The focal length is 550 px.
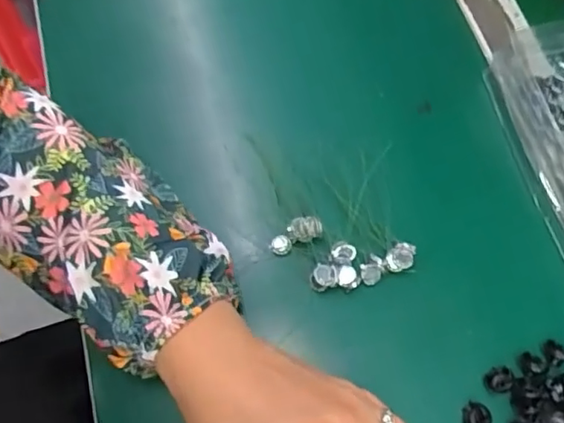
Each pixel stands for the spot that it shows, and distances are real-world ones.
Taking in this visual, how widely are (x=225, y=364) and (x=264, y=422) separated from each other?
0.031 metres

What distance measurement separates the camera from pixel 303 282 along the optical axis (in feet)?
1.090

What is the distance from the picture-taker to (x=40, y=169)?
0.283m

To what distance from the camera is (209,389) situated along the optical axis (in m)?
0.250

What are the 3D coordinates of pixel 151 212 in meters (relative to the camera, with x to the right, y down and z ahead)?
(-0.069, 0.001, 0.294)

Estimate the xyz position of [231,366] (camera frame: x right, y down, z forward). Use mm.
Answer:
(-23, 71, 251)

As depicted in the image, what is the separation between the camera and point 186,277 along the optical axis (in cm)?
26.8

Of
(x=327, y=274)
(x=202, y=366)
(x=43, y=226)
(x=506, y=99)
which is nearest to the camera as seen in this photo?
(x=202, y=366)

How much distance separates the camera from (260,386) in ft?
0.799

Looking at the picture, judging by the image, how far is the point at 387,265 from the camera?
325mm

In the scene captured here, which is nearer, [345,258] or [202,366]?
[202,366]

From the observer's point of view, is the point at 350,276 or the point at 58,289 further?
the point at 350,276

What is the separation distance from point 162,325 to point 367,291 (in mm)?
135

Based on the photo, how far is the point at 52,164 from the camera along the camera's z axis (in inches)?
11.23

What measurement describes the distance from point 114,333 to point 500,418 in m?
0.208

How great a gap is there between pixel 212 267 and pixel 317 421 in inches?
3.68

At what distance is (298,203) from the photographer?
34.6cm

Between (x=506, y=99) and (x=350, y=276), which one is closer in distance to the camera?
(x=350, y=276)

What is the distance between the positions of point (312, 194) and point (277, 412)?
0.147m

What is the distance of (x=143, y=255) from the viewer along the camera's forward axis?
0.857 ft

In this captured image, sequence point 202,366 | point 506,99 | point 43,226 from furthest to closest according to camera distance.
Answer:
point 506,99 > point 43,226 > point 202,366

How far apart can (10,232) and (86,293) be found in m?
0.056

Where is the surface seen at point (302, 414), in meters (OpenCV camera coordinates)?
(0.009, 0.088, 0.237)
